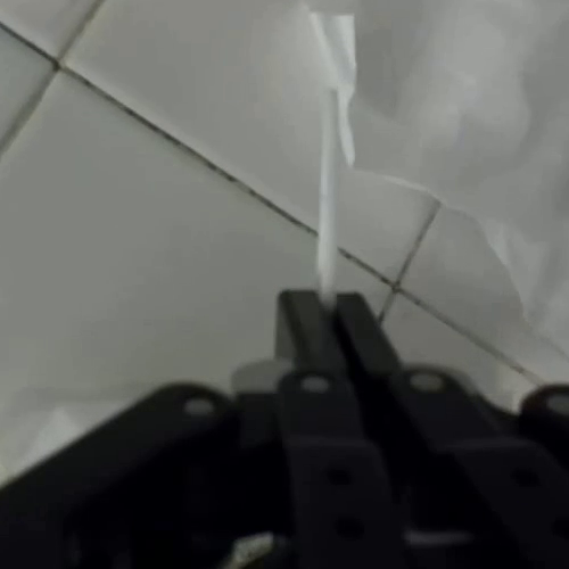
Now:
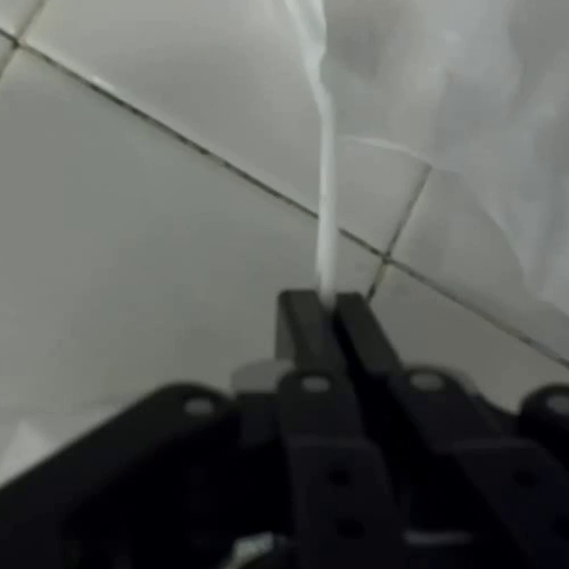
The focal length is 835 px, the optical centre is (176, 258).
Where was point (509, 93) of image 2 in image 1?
[518, 137]
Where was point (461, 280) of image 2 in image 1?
[463, 311]
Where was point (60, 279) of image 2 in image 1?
[92, 297]
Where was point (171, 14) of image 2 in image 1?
[205, 43]
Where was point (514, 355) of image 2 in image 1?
[507, 383]
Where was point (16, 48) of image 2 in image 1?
[57, 70]
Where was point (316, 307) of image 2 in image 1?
on the gripper
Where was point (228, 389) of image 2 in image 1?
on the gripper
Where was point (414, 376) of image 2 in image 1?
on the gripper
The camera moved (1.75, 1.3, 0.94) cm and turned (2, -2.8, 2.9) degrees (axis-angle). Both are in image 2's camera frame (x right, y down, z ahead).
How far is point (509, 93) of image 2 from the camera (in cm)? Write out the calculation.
Match in image 1: (518, 137)
Lens distortion: small
With the camera's turn undone = (518, 137) rotated by (-2, 2.8, -2.9) degrees = (559, 146)
Shift in y = 146 - 93 = 53 px
Pixels from centre = 146 - 258 = -112 px
Depth = (focal length * move down - pixels from centre * move ahead) / shift = (835 * 1.3 - (-112) * 0.94) / 53 = (1085.5 - (-105.28)) / 53 = 1190.78 / 53 = 22.5 cm
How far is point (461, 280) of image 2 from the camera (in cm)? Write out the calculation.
Match in image 1: (463, 311)
Lens distortion: small
With the camera's turn undone = (463, 311) rotated by (-2, 2.8, -2.9) degrees = (513, 326)
Shift in x = 513 - 461 = 52 px
Pixels from centre = 513 - 176 = 337 px
Depth = (focal length * move right - pixels from centre * move ahead) / shift = (835 * 1.75 - 337 * 0.94) / 52 = (1461.25 - 316.78) / 52 = 1144.47 / 52 = 22.0 cm
